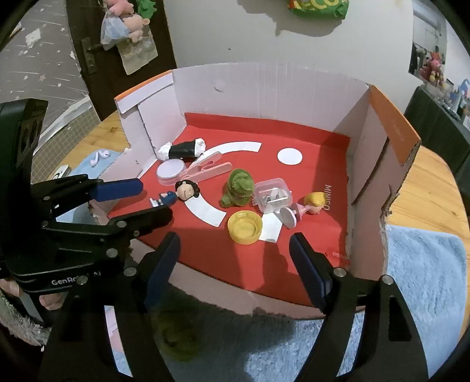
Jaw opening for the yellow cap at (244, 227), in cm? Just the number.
3.0
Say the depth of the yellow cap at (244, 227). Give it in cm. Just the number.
15.6
